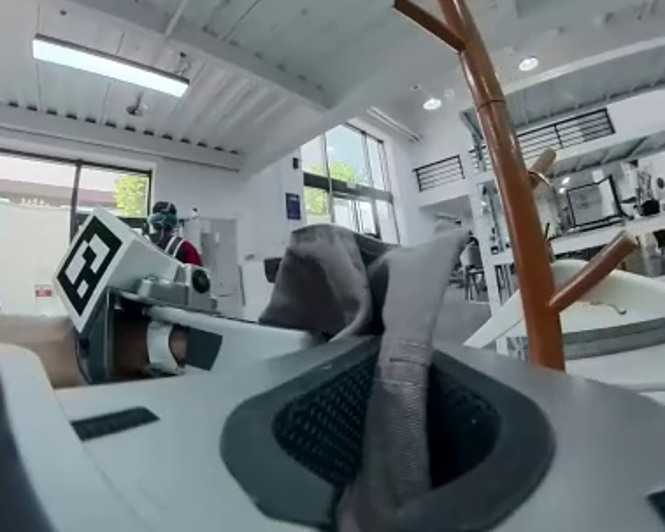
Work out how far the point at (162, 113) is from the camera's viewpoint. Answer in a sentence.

The z-distance from the camera to the point at (162, 113) is 2.593 meters.

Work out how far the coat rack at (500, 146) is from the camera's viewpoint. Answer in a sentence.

The z-distance from the camera to the coat rack at (500, 146) is 0.193 meters.

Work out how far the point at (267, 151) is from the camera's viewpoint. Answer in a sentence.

The z-distance from the camera to the point at (267, 151) is 3.534 meters.

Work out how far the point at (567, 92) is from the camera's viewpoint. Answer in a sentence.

The z-distance from the camera to the point at (567, 92) is 0.899 meters.

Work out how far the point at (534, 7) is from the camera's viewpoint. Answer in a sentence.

The z-distance from the camera to the point at (534, 7) is 1.037 meters.

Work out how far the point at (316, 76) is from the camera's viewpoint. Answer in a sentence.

The z-distance from the camera to the point at (316, 76) is 2.279 meters.

